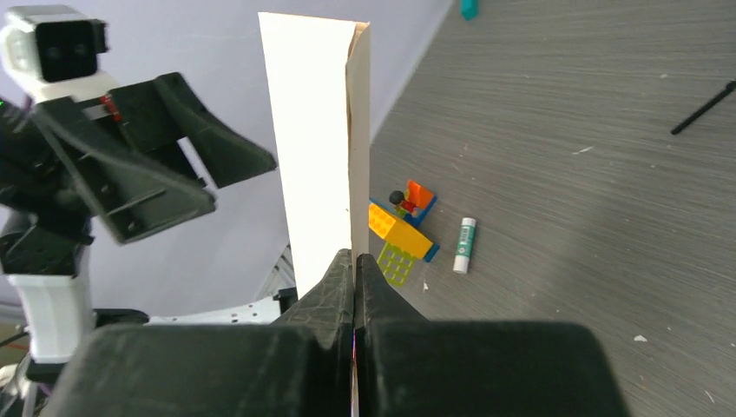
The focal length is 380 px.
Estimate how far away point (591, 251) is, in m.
0.442
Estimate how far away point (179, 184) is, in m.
0.228
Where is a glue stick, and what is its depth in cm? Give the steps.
Location: (463, 251)
Opposite edges: (459, 273), (470, 218)
Apparent size = √((470 - 459)² + (273 - 218)²) = 56 px
Actual size ≈ 8.2 cm
Depth = focal length · actual size / apparent size = 380 · 8.2 / 56 = 55.6 cm
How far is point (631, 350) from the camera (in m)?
0.382
